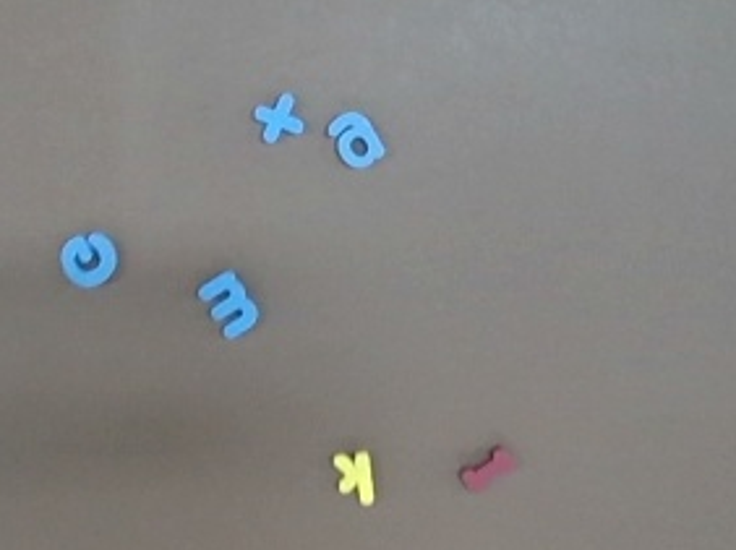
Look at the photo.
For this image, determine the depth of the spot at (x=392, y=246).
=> approx. 61.0 centimetres
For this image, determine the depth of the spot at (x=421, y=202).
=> approx. 60.6 centimetres
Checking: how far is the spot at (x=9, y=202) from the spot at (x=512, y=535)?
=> approx. 37.5 centimetres
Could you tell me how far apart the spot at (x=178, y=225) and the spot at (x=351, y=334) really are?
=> approx. 12.3 centimetres
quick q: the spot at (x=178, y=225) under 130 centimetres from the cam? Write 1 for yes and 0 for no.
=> 1
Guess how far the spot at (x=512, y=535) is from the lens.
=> approx. 64.3 centimetres
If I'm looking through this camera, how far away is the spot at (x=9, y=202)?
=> approx. 59.2 centimetres
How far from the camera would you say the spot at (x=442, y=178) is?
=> approx. 60.5 centimetres
